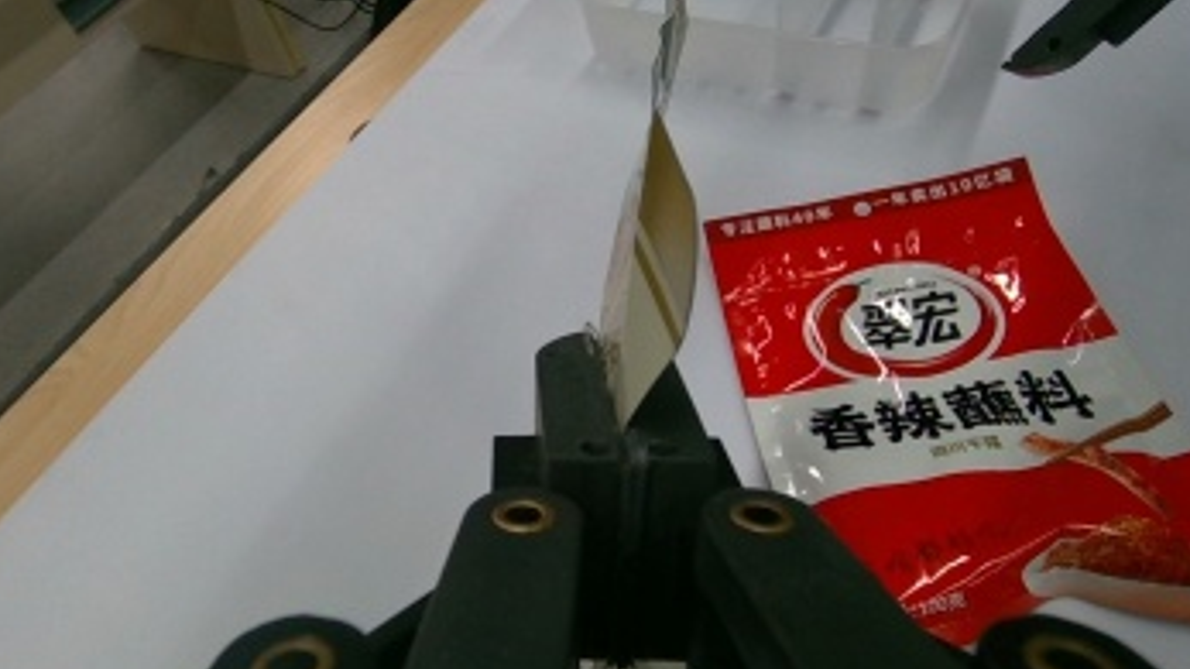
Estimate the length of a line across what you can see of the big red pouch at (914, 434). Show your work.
Real size ≈ 15.4 cm
Edges: (766, 464), (1150, 388)
Size in pixels = √((1150 − 766)² + (464 − 388)²) = 391 px
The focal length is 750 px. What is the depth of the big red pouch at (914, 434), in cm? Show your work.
Distance from the camera = focal length × real size / size in pixels = 750 × 15.4 / 391 = 29.5 cm
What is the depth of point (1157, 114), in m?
0.385
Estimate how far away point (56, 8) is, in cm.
125.6
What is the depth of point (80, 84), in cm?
188.3
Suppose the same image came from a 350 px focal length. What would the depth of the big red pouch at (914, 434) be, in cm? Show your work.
Distance from the camera = focal length × real size / size in pixels = 350 × 15.4 / 391 = 13.8 cm
